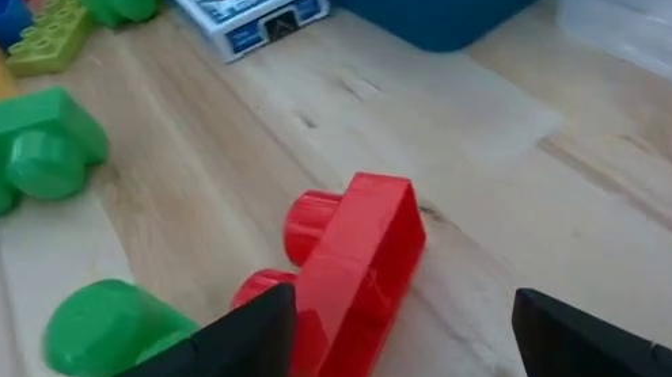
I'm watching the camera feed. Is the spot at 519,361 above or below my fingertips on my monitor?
below

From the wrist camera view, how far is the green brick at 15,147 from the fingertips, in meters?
0.176

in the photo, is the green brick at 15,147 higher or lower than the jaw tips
higher

